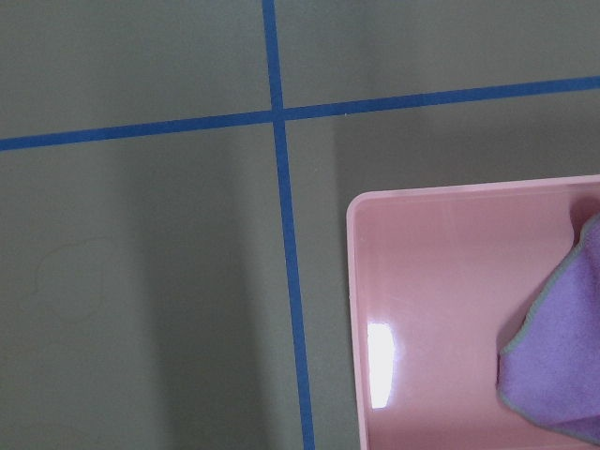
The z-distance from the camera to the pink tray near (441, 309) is 14.6 inches.
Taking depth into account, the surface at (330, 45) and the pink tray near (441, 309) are 9.5 inches apart.
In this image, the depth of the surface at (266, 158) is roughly 14.6 inches.
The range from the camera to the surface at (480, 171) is 14.3 inches.
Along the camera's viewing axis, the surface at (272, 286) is 14.9 inches out.
